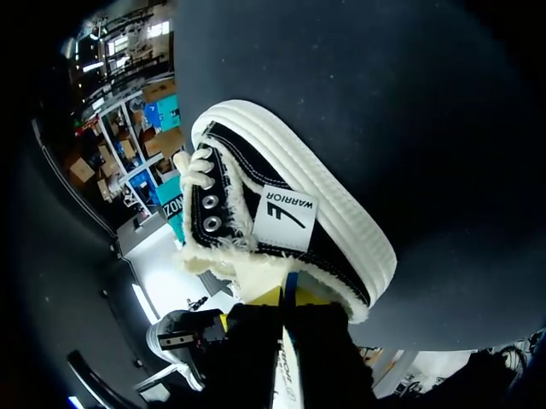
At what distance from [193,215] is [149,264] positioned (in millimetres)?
4093

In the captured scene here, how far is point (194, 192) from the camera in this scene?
0.365 ft

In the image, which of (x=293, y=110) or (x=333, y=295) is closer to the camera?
(x=333, y=295)

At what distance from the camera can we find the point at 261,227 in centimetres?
10.3

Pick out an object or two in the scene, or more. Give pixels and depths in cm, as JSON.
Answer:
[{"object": "shoe", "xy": [281, 195], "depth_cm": 10.9}]

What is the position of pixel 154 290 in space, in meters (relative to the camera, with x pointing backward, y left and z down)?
(-2.722, 2.651, 1.485)

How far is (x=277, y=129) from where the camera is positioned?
121mm

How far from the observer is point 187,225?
9.4 cm

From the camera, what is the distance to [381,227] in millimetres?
114

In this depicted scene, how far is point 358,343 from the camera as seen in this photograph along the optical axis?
0.870 ft

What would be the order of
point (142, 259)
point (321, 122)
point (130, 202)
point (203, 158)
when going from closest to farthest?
point (321, 122), point (203, 158), point (130, 202), point (142, 259)

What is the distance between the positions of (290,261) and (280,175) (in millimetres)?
55

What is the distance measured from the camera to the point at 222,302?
108.98 inches

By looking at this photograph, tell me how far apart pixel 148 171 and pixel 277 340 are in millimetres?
3368

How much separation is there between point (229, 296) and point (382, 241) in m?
3.239

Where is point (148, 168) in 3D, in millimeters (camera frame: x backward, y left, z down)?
(-2303, 2322, -837)

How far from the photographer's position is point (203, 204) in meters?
0.106

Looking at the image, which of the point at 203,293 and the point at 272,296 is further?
the point at 203,293
